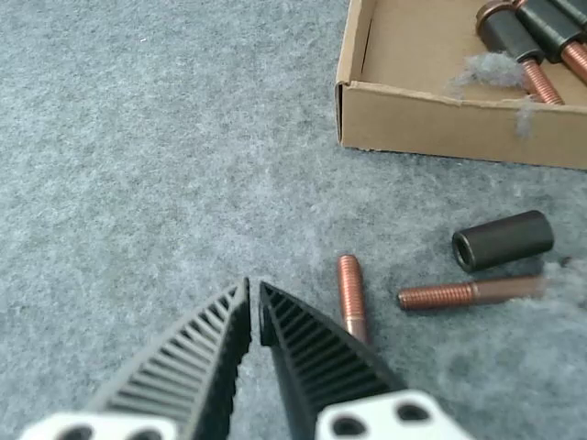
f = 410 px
1. camera distance: the copper bolt at (350, 297) less than the point at (321, 130)?
[A] Yes
[B] No
[A]
2. From the camera's point of view, is the grey carpet at (138, 137) or the point at (448, 217) farther away?
[A] the point at (448, 217)
[B] the grey carpet at (138, 137)
[B]
3. Along the viewing direction, how far away is the point at (393, 290)?
[A] 35.6 centimetres
[B] 16.8 centimetres
[B]
4. Can you tell how far the point at (304, 26) is from the camera?
[A] 25.2 centimetres
[B] 36.0 centimetres
[A]
